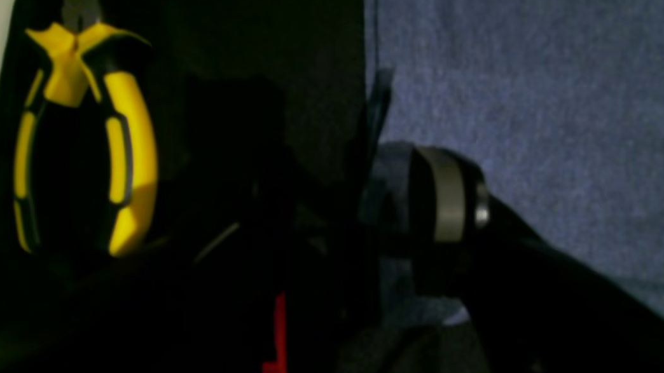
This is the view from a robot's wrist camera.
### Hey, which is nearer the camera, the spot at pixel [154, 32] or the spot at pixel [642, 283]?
The spot at pixel [642, 283].

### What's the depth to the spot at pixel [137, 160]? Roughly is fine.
14 centimeters.

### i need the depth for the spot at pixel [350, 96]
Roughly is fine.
14 centimeters.

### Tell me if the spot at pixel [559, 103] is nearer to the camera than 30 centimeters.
Yes.

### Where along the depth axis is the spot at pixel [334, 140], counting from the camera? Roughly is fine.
14 centimeters.

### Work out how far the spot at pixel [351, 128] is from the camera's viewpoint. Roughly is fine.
14 centimeters.

